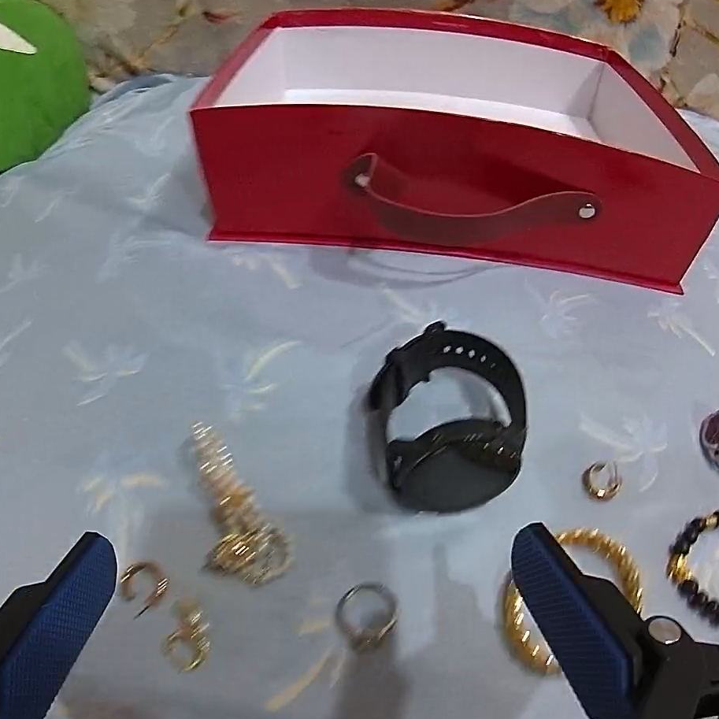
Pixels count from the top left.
**Would the gripper, opening to 0.04 m, be wide enough for the black watch?**
no

**In comparison with the black watch, is the red box at column 355, row 128 positioned left or right in the photo?**
left

**vertically in the picture, does the black watch go down or up to reach the red box at column 355, row 128?**
up

